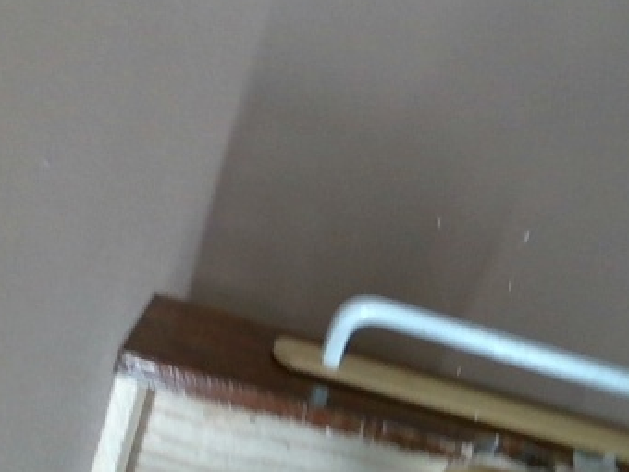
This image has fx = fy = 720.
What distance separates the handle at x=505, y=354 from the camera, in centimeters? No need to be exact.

Around 30 centimeters.

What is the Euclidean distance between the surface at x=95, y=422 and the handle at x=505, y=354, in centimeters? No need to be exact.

29 centimeters or so.

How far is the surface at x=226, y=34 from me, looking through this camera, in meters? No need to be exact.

0.40 meters from the camera.

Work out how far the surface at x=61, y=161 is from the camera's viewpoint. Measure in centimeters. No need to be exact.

Somewhere near 42 centimeters.

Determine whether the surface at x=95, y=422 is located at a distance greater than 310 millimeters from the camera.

Yes

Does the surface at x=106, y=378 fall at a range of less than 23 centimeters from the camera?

No

